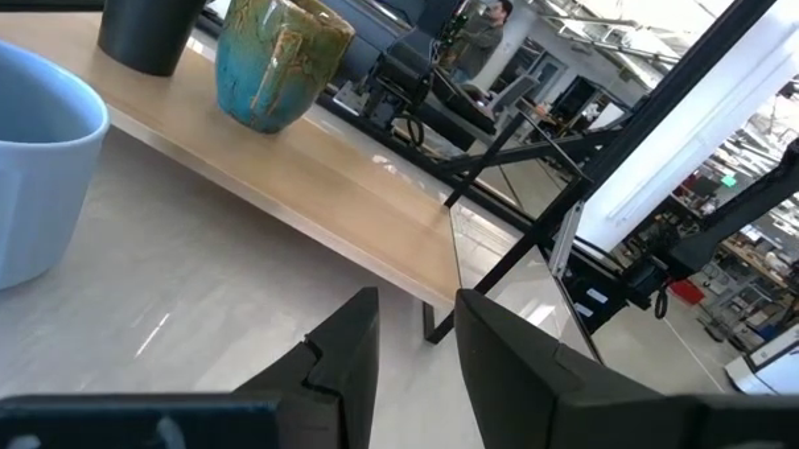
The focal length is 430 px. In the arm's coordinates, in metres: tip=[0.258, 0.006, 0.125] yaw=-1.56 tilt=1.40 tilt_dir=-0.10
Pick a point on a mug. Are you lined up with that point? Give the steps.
Mug: at (277, 56)
Going straight down, the gripper lands: below the image
Gap right in the image: about -0.085 m
Gap up in the image: about 0.269 m
Image right, in the arm's axes = (cos(yaw), sin(yaw)) = (cos(-1.56), sin(-1.56)) = (0.011, -1.000)
Image up, in the arm's axes = (-sin(yaw), cos(yaw)) = (1.000, 0.011)
Move = gap right * image right + gap up * image up = -0.085 * (0.011, -1.000) + 0.269 * (1.000, 0.011) = (0.268, 0.088) m
Target = tip + move = (0.258, 0.006) + (0.268, 0.088) = (0.526, 0.094) m
Length of the move = sqrt(0.268^2 + 0.088^2) = 0.282 m
Lined up (within 0.02 m)? 0.282 >= 0.02, so no
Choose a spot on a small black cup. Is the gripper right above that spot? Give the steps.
Small black cup: at (152, 21)
Going straight down, the gripper lands: below the image
Gap right in the image: about -0.185 m
Gap up in the image: about 0.293 m
Image right, in the arm's axes = (cos(yaw), sin(yaw)) = (cos(-1.56), sin(-1.56)) = (0.011, -1.000)
Image up, in the arm's axes = (-sin(yaw), cos(yaw)) = (1.000, 0.011)
Move = gap right * image right + gap up * image up = -0.185 * (0.011, -1.000) + 0.293 * (1.000, 0.011) = (0.291, 0.188) m
Target = tip + move = (0.258, 0.006) + (0.291, 0.188) = (0.549, 0.194) m
Length of the move = sqrt(0.291^2 + 0.188^2) = 0.346 m
Lined up (within 0.02 m)? 0.346 >= 0.02, so no
